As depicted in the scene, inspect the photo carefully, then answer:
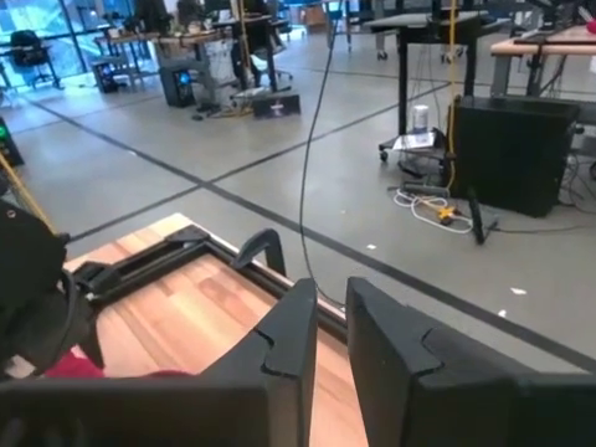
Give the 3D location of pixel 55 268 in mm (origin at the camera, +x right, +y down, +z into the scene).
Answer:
(-180, 34, 294)

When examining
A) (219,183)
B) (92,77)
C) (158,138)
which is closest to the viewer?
(219,183)

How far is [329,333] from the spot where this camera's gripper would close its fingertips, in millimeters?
427

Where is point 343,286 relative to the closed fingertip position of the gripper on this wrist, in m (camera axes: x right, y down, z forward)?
(0.206, 0.281, 1.816)

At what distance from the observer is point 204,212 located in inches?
107.11

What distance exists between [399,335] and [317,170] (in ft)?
10.25

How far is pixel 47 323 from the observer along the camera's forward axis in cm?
30.6

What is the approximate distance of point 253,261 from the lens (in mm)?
643

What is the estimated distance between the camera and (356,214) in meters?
2.50

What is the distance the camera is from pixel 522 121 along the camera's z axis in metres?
2.05

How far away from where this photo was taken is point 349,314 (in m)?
0.10

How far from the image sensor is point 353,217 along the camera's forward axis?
2475 mm

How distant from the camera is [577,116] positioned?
205.3cm

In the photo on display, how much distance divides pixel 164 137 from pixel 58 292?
4.26 m

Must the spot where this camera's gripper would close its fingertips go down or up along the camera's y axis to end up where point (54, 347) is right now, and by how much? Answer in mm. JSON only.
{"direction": "down", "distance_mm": 76}

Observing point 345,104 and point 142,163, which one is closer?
point 142,163

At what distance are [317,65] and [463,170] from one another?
4289 mm

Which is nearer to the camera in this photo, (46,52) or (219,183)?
(219,183)

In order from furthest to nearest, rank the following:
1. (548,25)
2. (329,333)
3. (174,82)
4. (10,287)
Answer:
1. (174,82)
2. (548,25)
3. (329,333)
4. (10,287)

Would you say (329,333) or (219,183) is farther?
(219,183)

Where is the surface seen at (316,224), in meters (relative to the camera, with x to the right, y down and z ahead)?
(0.108, 0.005, 2.449)

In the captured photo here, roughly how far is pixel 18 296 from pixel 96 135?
4913mm

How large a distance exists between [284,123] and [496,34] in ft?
7.26

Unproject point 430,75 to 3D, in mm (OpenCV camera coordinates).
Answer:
(1495, -1678, 4557)

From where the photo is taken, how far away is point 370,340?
0.272ft

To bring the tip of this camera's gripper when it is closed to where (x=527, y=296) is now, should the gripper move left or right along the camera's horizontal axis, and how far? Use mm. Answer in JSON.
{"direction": "right", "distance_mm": 971}

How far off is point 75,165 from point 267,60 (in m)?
2.45
